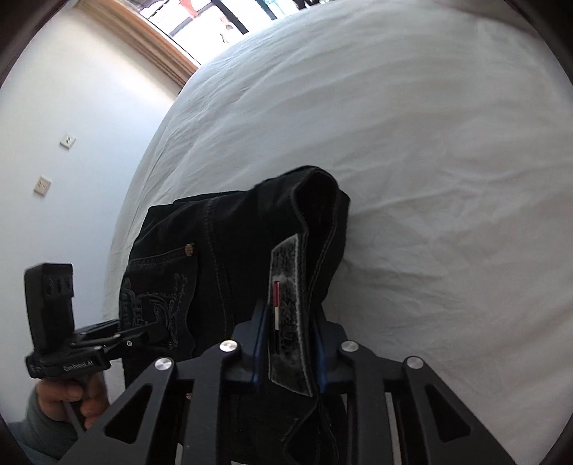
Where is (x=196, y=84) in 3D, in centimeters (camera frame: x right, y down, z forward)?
(-32.2, -56.8, 57.1)

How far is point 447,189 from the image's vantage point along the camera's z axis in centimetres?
13.7

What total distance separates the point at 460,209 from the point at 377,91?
17.7 cm

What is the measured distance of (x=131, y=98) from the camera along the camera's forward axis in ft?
3.759

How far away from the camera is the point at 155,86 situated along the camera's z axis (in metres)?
1.364

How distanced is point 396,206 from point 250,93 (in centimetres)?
34.4

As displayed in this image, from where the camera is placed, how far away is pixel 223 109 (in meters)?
0.352

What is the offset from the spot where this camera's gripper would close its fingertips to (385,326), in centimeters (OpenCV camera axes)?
(6.3, 1.6, 0.1)

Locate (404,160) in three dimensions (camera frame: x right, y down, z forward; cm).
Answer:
(10.0, -7.5, 16.2)

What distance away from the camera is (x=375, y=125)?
0.187 meters

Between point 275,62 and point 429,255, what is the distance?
48.0cm

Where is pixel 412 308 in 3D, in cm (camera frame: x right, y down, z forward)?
(8.2, 4.1, 12.6)

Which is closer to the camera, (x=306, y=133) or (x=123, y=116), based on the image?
(x=306, y=133)

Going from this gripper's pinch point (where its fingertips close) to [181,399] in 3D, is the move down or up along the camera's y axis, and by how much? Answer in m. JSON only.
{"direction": "down", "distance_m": 0.020}

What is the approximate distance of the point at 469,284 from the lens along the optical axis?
110 millimetres

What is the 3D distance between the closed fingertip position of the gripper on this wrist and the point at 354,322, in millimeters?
47

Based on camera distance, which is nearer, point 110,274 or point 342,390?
point 342,390

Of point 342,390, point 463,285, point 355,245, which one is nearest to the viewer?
point 342,390

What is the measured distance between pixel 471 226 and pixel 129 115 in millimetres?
1982

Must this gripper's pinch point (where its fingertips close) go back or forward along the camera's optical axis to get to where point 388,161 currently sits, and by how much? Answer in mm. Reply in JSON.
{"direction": "forward", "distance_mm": 40}

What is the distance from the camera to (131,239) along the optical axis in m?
0.334

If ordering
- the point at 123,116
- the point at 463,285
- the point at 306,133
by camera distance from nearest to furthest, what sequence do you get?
1. the point at 463,285
2. the point at 306,133
3. the point at 123,116

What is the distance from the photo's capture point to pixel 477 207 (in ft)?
0.395

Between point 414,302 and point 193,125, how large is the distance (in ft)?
1.610

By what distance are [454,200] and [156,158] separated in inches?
21.62

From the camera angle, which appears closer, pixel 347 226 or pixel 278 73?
pixel 347 226

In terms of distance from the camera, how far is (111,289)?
1.088ft
